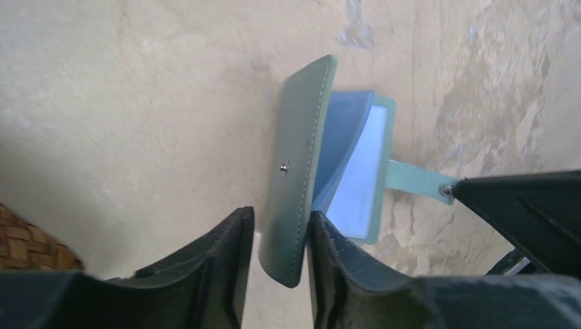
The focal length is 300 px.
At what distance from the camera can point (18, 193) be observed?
0.16 metres

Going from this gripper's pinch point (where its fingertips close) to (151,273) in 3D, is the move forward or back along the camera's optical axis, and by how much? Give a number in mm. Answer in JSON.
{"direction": "back", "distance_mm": 79}

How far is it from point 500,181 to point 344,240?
0.444 feet

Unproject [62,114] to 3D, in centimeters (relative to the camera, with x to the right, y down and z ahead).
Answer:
(-12.9, -2.8, 16.2)

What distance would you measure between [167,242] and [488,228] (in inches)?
11.03

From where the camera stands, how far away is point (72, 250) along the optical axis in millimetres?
169

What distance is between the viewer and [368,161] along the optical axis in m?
0.20

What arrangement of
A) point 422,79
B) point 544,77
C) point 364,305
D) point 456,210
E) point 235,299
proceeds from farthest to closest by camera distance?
point 544,77 > point 456,210 > point 422,79 > point 235,299 > point 364,305

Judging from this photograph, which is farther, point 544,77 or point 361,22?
point 544,77

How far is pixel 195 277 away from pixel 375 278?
40 millimetres

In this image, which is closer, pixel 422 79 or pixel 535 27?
pixel 422 79

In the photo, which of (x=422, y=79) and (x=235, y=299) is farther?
(x=422, y=79)

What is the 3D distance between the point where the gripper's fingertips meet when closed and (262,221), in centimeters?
5.9

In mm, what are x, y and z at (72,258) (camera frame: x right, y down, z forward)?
(-125, 52, 165)

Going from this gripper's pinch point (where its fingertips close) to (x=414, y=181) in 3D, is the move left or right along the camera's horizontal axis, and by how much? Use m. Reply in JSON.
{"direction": "right", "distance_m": 0.092}

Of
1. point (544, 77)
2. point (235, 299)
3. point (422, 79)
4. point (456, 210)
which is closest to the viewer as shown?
point (235, 299)

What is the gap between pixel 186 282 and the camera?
6.1 cm

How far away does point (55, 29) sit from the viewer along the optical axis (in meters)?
0.16

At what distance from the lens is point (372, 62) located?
0.731 feet

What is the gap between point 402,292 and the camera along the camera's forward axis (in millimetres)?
35

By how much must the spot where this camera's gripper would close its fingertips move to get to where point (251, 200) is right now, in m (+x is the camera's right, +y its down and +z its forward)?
(-0.022, -0.001, 0.052)

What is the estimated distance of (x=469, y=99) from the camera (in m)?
0.26

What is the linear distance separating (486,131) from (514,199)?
0.378 ft

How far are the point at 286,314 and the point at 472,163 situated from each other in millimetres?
206

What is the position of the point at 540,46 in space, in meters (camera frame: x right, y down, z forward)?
(0.237, -0.115, 0.281)

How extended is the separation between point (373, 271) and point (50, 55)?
194 mm

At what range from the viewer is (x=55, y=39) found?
0.521ft
